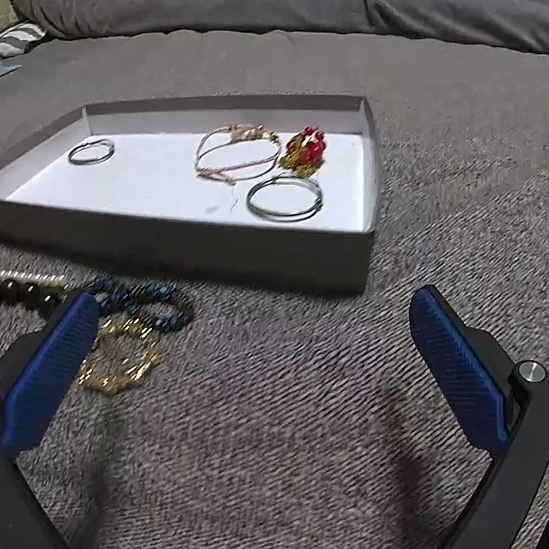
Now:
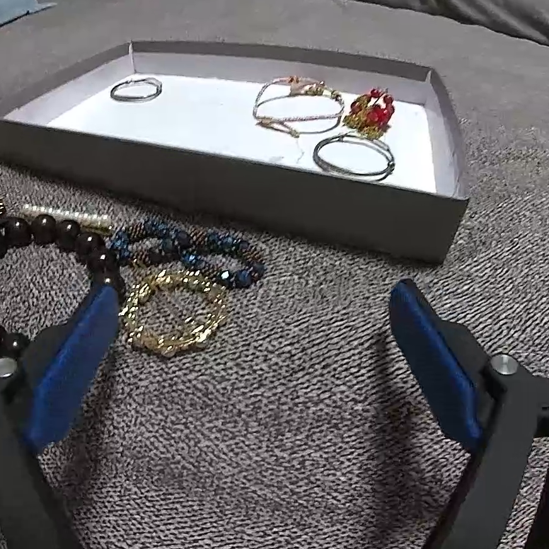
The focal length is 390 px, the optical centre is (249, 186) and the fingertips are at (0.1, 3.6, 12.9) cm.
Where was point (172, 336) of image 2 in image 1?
[114, 376]
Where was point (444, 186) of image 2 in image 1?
[365, 217]
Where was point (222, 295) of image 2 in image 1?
[156, 339]
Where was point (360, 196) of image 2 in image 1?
[278, 239]
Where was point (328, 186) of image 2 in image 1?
[250, 234]
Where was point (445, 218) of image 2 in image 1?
[353, 251]
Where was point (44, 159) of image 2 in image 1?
[9, 230]
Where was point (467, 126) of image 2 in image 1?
[404, 149]
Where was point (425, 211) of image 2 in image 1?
[337, 247]
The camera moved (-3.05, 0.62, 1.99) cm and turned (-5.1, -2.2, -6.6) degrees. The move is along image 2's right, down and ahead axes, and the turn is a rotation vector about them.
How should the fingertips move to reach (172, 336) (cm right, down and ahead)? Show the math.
Same point in image 1: (114, 376)
Lens distortion: too large to triangulate
Estimated depth ≈ 13.0 cm
Right of the camera ≈ -2.8 cm
Down from the camera ≈ 5.4 cm
Offset = (right, down, depth) - fingertips = (-2.8, 5.4, 13.0) - (0.1, 3.6, 12.9) = (-2.9, 1.8, 0.1) cm
Is that point where the fingertips would close? maybe
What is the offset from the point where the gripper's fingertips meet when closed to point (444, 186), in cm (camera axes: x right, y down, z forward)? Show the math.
Same point in image 1: (365, 217)
Lens distortion: too large to triangulate
Estimated depth ≈ 18.6 cm
Right of the camera ≈ 10.2 cm
Down from the camera ≈ 0.0 cm
Offset = (right, down, depth) - fingertips = (10.2, 0.0, 18.6) - (0.1, 3.6, 12.9) = (10.1, -3.6, 5.7) cm
Is that point where the fingertips would close? no
